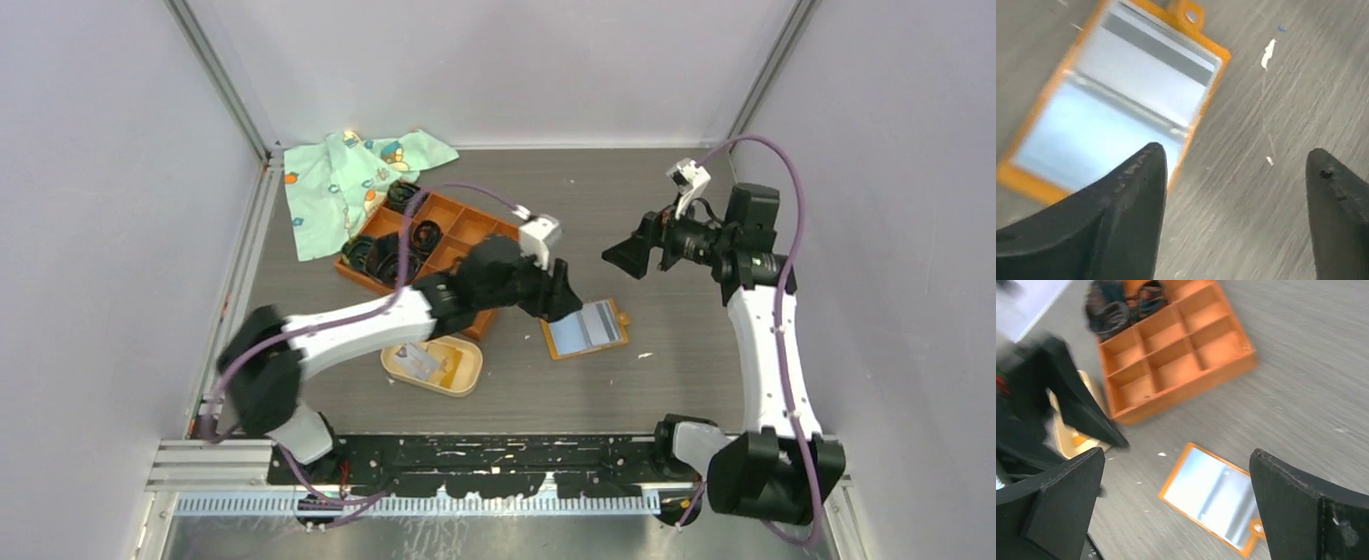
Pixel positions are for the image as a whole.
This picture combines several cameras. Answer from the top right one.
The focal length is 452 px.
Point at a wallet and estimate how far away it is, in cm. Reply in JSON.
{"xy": [1113, 94], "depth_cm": 30.4}
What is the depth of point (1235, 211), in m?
0.336
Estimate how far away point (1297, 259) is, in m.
0.353
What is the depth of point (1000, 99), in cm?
27.7
